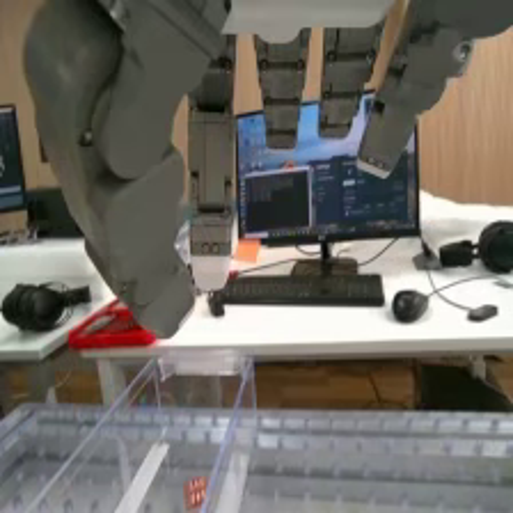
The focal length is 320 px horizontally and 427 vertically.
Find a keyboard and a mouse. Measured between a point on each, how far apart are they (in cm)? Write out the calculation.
Keyboard: pixel (351, 289), depth ≈ 79.1 cm
Mouse: pixel (408, 308), depth ≈ 63.8 cm
Gap across the image ≈ 7.5 cm
Depth gap = 79.1 - 63.8 = 15.3 cm
Total distance = sqrt(gap across the image^2 + depth gap^2) = sqrt(7.5^2 + 15.3^2) = 17.0 cm
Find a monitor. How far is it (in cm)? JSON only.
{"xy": [310, 193], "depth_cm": 96.3}
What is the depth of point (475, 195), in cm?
225.2
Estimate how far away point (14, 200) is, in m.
1.330
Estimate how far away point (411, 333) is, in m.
0.599
